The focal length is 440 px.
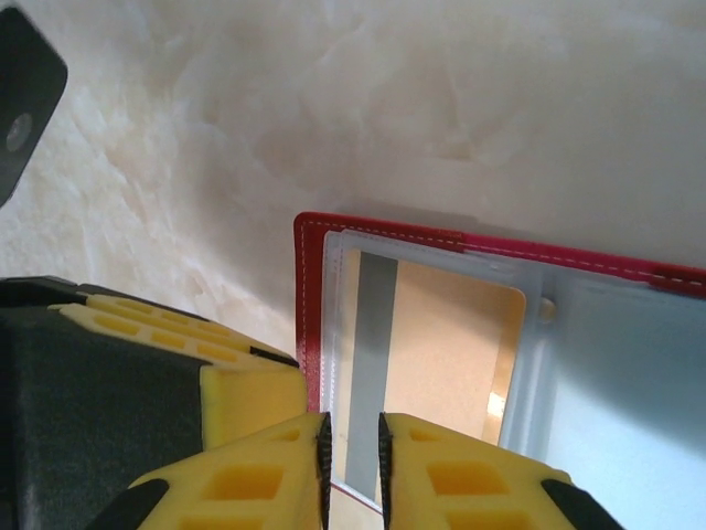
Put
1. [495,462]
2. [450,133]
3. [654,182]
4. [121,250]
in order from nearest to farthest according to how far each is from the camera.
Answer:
[495,462] < [654,182] < [450,133] < [121,250]

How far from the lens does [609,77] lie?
0.300 feet

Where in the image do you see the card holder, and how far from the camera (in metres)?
[311,298], 0.153 metres

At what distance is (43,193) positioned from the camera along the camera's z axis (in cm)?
31.3

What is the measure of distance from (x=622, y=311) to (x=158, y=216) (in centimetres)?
20.4

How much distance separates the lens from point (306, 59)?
14.1 centimetres

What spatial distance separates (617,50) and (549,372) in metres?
0.073

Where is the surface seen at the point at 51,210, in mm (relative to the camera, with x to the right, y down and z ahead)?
(-218, -43, 310)

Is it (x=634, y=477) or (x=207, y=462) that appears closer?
(x=207, y=462)

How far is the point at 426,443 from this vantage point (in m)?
0.075

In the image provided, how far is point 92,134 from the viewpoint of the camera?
0.812ft

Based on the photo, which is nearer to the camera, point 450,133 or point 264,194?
point 450,133

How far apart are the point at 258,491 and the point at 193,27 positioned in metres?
0.175

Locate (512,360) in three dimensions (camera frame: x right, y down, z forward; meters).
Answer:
(0.041, 0.024, 0.112)

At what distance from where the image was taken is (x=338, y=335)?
149mm

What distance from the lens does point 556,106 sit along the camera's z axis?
0.099 metres

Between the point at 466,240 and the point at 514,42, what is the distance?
0.161 ft

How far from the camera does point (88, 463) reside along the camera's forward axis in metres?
0.084
